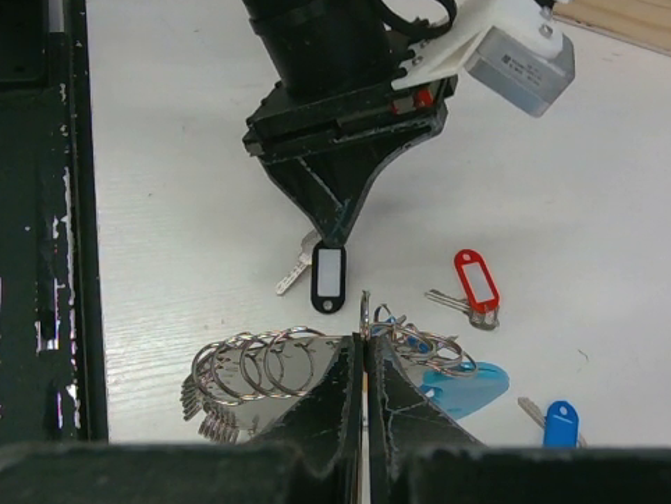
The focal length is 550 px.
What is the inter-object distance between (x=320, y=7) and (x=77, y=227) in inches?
8.36

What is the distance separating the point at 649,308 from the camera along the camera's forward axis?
1.267 ft

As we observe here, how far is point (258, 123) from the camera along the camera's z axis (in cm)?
26.8

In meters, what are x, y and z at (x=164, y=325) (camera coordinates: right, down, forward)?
(-0.102, 0.044, 0.332)

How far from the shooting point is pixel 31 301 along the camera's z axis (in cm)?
32.5

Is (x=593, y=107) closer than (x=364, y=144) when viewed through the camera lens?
No

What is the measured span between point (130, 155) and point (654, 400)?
396 mm

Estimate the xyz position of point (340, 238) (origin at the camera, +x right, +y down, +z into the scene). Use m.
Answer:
(0.003, -0.008, 0.332)

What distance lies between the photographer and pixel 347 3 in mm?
235

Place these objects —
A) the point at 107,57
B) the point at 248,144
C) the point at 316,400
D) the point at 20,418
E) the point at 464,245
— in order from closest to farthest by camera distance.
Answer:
the point at 316,400 → the point at 248,144 → the point at 20,418 → the point at 464,245 → the point at 107,57

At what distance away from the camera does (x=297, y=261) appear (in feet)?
1.183

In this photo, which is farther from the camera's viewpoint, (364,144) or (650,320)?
(650,320)

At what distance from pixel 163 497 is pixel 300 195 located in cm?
28.4

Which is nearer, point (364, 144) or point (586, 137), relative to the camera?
point (364, 144)

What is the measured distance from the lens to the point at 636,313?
382mm

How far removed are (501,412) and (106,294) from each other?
255 mm

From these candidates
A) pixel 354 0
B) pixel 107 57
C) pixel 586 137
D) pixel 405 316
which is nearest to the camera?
pixel 354 0

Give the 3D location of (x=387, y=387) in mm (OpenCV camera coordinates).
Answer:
(10, 26, 102)

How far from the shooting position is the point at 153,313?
334 mm

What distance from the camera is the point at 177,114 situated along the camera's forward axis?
1.308 ft

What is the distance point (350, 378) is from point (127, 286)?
0.867 feet

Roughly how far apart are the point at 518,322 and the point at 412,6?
0.294 m

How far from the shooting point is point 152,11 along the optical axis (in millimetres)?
436
